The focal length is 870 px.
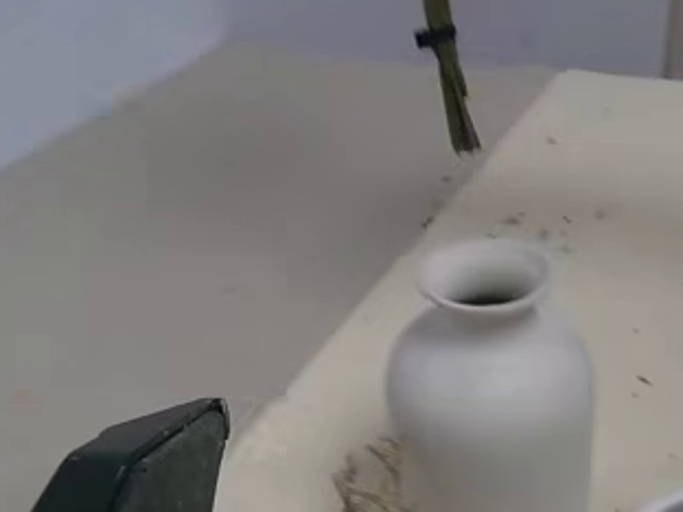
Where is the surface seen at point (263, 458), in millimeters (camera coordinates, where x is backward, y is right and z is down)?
(-418, -38, 99)

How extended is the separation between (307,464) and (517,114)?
440 millimetres

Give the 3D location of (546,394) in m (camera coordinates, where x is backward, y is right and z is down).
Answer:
(-0.276, 0.067, 0.046)

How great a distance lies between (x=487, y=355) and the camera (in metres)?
0.274

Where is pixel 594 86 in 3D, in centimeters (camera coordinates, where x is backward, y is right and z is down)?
(-79.1, 23.0, -15.4)

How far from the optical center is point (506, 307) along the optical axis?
265 mm

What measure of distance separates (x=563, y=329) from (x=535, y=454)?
4.4cm

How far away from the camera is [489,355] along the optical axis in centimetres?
27.4

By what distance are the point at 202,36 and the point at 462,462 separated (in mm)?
762

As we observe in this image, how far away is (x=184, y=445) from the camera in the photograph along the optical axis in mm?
88

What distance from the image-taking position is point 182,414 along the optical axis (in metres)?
0.092

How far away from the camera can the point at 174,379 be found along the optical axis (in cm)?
48.4

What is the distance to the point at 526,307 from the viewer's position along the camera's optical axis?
0.267 m

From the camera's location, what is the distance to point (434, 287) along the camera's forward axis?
0.937 feet

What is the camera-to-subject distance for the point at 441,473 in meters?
0.287
